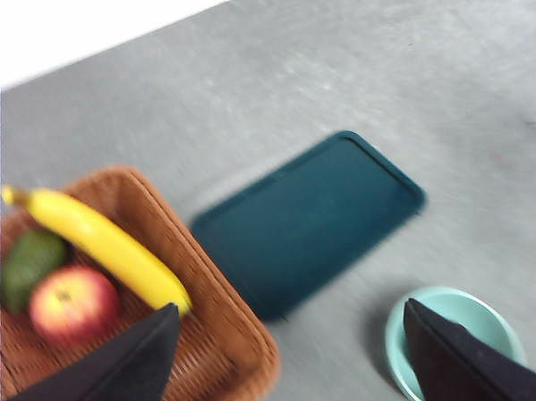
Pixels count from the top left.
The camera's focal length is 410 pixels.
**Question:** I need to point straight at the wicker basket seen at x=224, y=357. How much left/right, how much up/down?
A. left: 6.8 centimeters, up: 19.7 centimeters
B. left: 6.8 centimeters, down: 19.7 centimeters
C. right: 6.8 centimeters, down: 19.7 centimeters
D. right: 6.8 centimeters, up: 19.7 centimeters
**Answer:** B

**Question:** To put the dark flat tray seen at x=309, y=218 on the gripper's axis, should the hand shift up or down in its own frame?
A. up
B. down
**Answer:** B

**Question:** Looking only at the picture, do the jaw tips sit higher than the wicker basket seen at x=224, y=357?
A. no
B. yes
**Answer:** B

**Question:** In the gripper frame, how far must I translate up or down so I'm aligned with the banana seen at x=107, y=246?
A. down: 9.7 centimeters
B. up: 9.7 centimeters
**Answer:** A

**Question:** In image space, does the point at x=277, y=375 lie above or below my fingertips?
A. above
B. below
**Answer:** B

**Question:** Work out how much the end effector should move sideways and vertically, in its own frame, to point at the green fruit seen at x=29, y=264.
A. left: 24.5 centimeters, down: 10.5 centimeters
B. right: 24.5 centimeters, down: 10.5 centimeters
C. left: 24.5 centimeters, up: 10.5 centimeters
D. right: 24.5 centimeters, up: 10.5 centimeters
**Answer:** A

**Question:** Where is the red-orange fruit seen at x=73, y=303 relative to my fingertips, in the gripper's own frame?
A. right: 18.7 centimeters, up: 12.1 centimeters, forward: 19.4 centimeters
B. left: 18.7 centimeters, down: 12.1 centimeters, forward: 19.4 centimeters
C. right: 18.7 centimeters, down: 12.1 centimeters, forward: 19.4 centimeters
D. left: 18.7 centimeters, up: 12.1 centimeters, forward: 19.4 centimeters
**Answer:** B

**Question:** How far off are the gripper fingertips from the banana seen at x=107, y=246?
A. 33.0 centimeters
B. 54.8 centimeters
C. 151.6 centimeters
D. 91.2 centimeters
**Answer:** A

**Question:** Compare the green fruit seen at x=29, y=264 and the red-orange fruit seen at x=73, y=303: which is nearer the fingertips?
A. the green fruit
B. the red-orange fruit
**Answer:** B

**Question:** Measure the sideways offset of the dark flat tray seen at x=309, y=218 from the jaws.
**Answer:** Right: 1.8 centimeters

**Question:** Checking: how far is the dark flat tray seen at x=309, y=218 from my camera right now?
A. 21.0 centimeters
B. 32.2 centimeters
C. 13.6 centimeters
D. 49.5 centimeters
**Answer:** D

